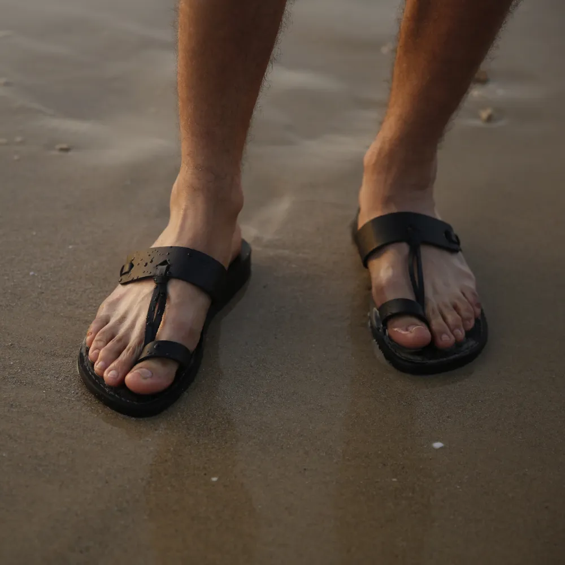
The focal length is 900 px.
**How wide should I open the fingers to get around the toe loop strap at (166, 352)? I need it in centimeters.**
About 1.6 centimetres.

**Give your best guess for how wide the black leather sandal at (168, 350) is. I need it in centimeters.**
About 9.7 centimetres.

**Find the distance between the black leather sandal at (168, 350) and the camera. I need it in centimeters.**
About 83.3 centimetres.

